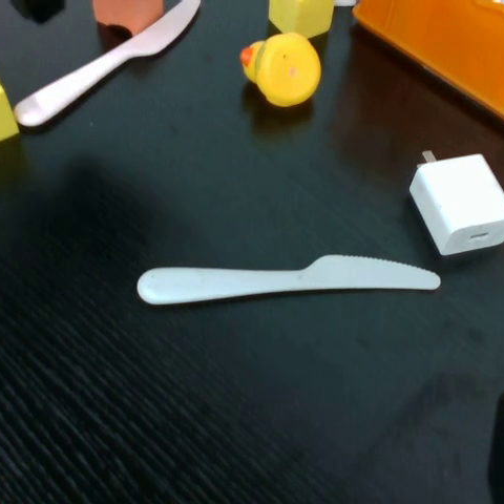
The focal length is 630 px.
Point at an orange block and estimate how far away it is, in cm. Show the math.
Location: (147, 15)
Edges: (96, 17), (160, 17)
Size in pixels = 160 - 96 = 64 px
Physical size ≈ 4.6 cm
Distance = focal length × physical size / size in pixels = 630 × 4.6 / 64 = 45.3 cm
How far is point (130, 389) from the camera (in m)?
0.330
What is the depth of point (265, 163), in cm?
42.1
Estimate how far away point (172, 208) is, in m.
0.393
